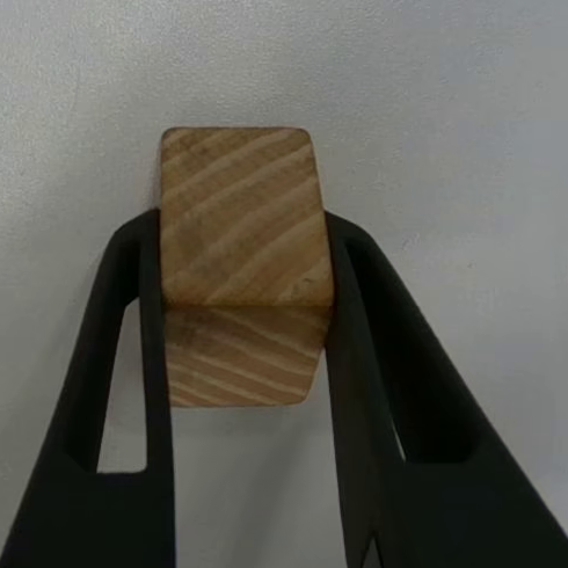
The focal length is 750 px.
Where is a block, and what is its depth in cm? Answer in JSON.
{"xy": [244, 234], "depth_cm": 10.5}
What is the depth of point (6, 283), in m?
0.129
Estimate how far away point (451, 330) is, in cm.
13.3
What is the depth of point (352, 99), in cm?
12.5
